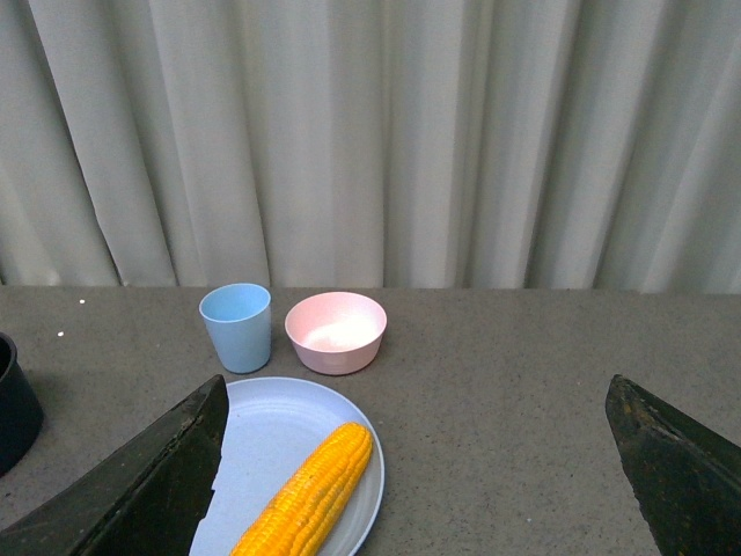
jaw tip to the cup at column 235, row 323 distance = 16.6 inches
left-right and up-down from the tool axis to the corn = 2.5 inches to the left, then 9.4 inches down
fingertip-to-plate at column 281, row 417 lateral offset = 3.9 inches to the left
depth of the corn = 12.7 inches
